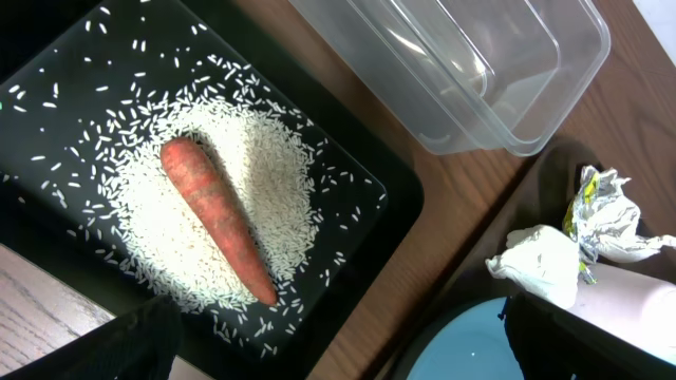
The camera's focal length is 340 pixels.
Query: How far left or right should I steer the arm to line up with the brown tray at (536,206)?
Result: 19 cm to the right
Query: lateral delta fingertips to the black tray at (34,222)
Result: 19 cm to the left
Query: Please estimate how far the black tray at (34,222) lies ahead of the gripper tips along its pointing axis.
Result: 11 cm
